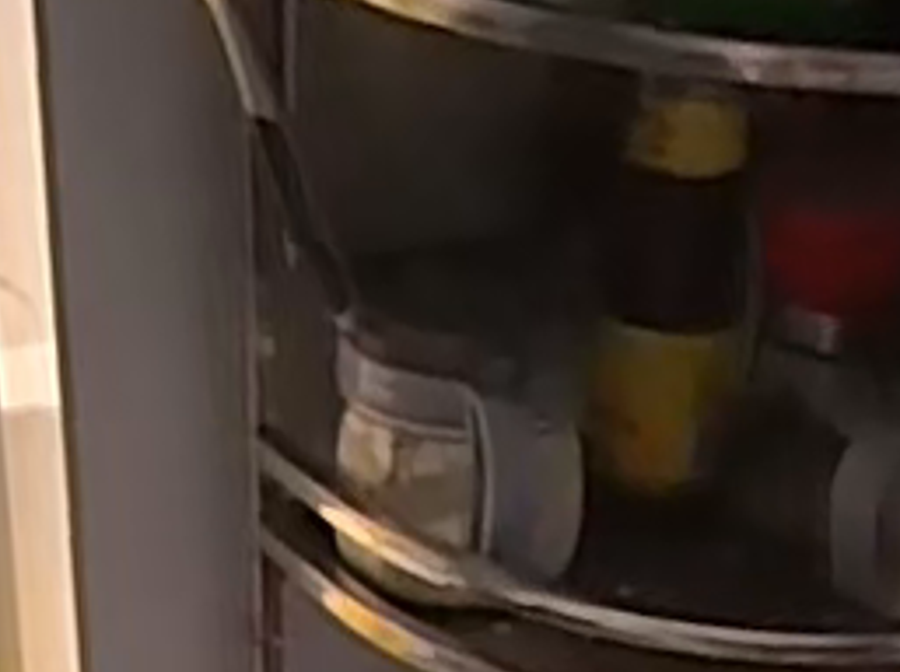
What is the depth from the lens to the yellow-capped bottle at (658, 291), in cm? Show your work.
Edges: (703, 88), (653, 499)
Physical size parallel to the image plane ≈ 14.5 cm
Size in the image = sqrt((703 - 653)^2 + (499 - 88)^2) = 414 px
Focal length ≈ 2050 px
Depth = focal length * physical size / size in the image = 2050 * 14.5 / 414 = 71.8 cm
